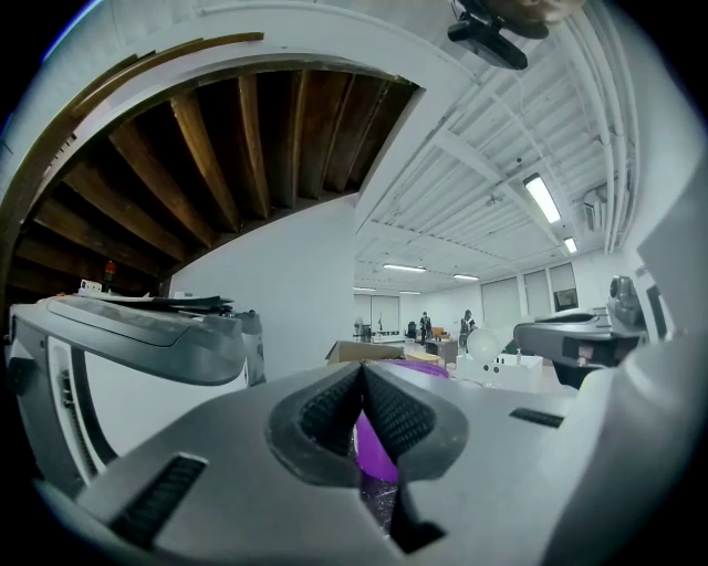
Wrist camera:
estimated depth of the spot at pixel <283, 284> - 1.43 m.
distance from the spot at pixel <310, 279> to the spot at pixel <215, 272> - 0.86 m.
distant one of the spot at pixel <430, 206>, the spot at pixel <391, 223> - The spot at pixel <391, 223>.
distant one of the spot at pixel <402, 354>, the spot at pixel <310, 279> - The spot at pixel <310, 279>.
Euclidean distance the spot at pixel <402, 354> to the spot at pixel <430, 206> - 2.01 m.
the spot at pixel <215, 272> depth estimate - 1.18 m.
